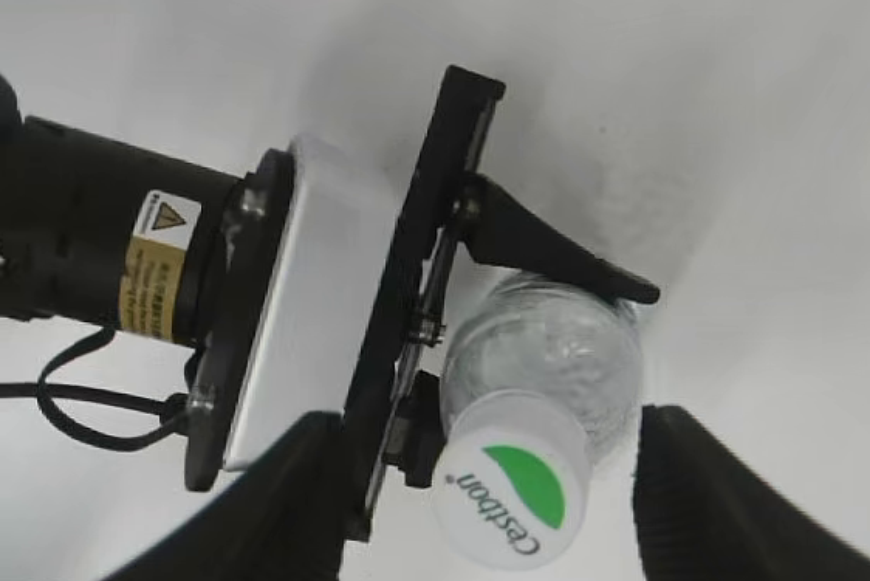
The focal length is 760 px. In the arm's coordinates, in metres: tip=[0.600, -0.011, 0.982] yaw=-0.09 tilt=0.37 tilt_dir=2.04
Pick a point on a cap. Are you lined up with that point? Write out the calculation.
Cap: pixel (514, 501)
Where the gripper would land: (527, 402)
Gap right in the image ≈ -0.001 m
Gap up in the image ≈ -0.019 m
Image right, in the arm's axes = (cos(yaw), sin(yaw)) = (cos(-0.09), sin(-0.09)) = (0.996, -0.090)
Image up, in the arm's axes = (-sin(yaw), cos(yaw)) = (0.090, 0.996)
Move = gap right × image right + gap up × image up = -0.001 × (0.996, -0.090) + (-0.019) × (0.090, 0.996) = (-0.003, -0.019) m
Target = tip + move = (0.600, -0.011) + (-0.003, -0.019) = (0.597, -0.030) m
Distance to move = √((-0.003)² + (-0.019)²) = 0.019 m
Lined up (within 0.02 m)? 0.019 < 0.02, so yes
